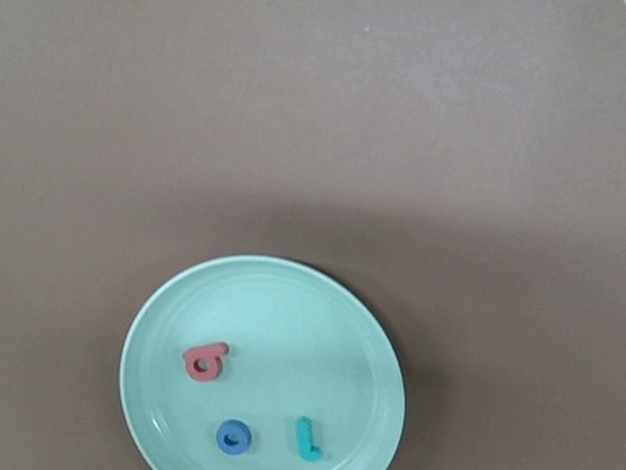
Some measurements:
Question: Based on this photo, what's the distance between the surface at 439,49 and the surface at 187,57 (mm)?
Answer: 160 mm.

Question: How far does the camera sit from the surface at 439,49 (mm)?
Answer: 393 mm.

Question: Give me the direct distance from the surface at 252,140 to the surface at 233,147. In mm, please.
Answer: 14 mm.

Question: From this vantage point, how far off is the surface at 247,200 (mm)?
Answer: 427 mm.

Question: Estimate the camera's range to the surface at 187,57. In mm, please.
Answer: 418 mm.

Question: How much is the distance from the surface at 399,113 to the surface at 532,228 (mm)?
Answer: 111 mm.

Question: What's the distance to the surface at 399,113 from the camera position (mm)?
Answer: 402 mm.

